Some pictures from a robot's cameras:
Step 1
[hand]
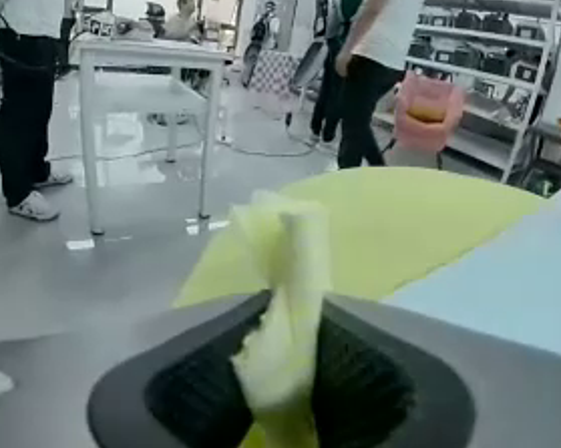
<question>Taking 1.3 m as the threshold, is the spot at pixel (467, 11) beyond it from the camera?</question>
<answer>yes</answer>
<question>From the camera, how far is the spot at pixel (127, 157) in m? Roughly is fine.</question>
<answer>1.9 m</answer>
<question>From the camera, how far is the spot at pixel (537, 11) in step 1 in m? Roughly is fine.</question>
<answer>1.9 m</answer>
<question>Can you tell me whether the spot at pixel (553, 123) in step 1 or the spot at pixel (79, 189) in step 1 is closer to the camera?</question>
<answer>the spot at pixel (79, 189) in step 1</answer>
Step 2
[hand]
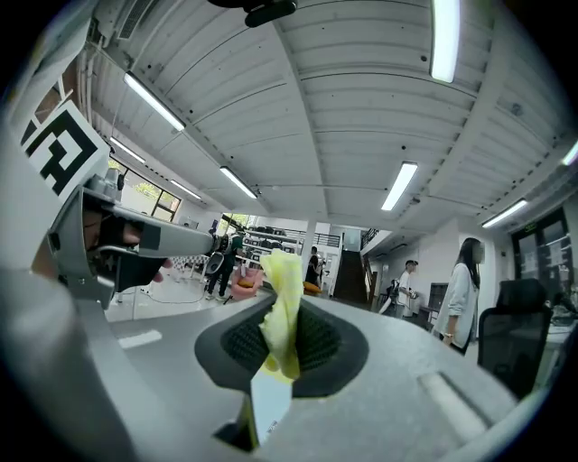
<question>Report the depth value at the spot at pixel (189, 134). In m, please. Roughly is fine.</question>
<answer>1.8 m</answer>
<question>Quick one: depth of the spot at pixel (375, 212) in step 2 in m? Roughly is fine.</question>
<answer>3.1 m</answer>
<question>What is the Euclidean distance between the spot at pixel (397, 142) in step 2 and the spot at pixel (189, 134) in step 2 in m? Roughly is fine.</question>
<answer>3.2 m</answer>
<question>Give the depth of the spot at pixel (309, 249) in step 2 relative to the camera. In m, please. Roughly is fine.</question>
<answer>3.8 m</answer>
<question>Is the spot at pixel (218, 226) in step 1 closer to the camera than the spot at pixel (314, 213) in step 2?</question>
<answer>yes</answer>
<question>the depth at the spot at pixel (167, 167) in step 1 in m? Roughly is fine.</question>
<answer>1.9 m</answer>
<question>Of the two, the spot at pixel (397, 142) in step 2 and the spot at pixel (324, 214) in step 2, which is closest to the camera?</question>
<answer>the spot at pixel (397, 142) in step 2</answer>
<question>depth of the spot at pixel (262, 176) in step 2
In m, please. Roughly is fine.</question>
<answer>2.9 m</answer>
